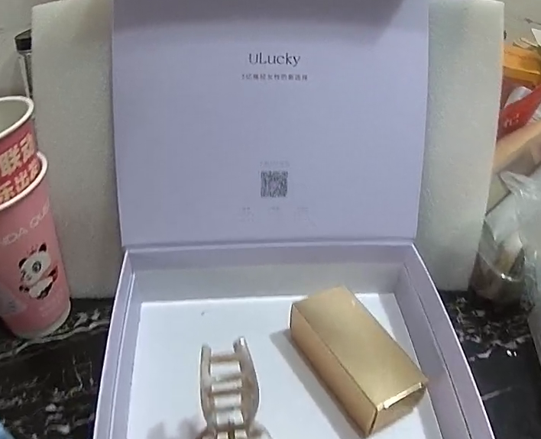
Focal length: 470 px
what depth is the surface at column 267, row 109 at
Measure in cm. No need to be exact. 33
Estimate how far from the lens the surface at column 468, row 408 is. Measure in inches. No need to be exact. 10
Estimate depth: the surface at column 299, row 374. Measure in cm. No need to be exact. 32
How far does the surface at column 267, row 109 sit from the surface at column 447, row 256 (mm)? 191
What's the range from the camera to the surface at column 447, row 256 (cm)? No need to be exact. 37
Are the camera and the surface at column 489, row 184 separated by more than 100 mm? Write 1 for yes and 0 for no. 1
